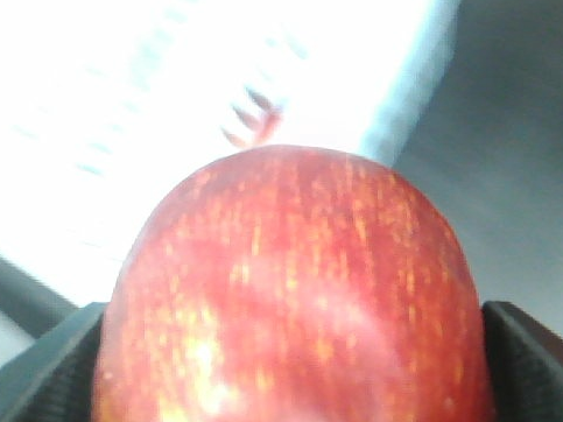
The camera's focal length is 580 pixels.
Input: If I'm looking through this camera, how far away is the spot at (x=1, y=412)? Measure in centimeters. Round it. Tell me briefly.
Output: Approximately 8 centimetres.
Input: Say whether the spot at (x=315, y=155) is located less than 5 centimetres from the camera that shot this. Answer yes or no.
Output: No.
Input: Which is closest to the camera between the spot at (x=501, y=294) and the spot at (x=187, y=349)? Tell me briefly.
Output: The spot at (x=187, y=349).
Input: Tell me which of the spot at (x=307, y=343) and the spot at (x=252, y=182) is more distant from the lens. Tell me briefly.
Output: The spot at (x=252, y=182) is farther.
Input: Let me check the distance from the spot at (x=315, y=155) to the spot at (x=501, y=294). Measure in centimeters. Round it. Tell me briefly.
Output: I get 22 centimetres.
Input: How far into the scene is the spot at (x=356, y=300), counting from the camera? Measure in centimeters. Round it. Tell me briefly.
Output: 9 centimetres, roughly.
